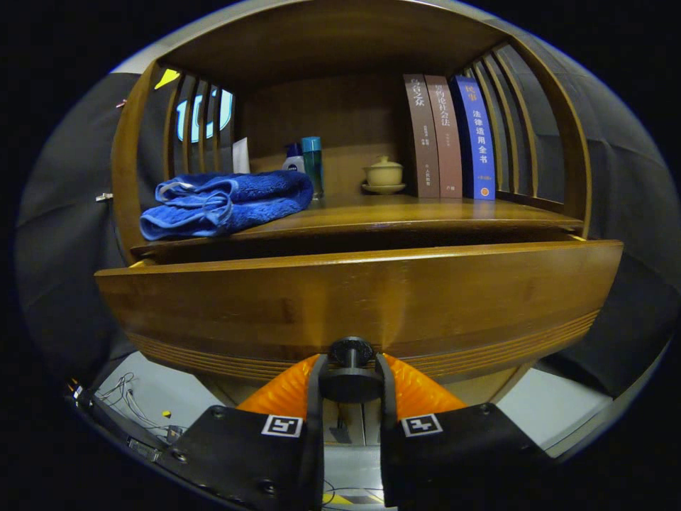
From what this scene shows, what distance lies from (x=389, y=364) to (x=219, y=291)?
0.110 meters

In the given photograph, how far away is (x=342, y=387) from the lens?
0.311 ft

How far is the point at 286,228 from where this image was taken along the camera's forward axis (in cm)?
18.5

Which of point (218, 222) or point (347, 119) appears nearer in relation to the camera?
point (218, 222)

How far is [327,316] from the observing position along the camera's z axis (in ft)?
0.411

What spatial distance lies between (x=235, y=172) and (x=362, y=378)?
0.469 meters

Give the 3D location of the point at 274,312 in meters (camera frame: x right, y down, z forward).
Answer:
(-0.039, 0.037, 0.127)

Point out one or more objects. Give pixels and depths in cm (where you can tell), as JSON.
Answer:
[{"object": "teal bottle", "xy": [313, 164], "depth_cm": 39.9}, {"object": "folded blue towel", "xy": [224, 201]}, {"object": "saucer", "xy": [384, 189], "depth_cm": 40.0}, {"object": "countertop", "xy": [405, 213]}, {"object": "dark round knob", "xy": [350, 352], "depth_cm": 12.4}]

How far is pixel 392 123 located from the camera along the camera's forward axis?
0.425 meters

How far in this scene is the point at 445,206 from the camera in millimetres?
241

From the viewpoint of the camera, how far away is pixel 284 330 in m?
0.130

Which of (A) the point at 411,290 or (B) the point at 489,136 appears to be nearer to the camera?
(A) the point at 411,290

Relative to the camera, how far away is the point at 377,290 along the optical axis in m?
0.119

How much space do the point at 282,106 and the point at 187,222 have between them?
0.439m

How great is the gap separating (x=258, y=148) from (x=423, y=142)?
368 millimetres

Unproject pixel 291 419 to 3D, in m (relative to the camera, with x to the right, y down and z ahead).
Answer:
(-0.019, 0.068, 0.062)

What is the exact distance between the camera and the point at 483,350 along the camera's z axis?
0.126m

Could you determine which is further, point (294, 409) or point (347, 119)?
point (347, 119)
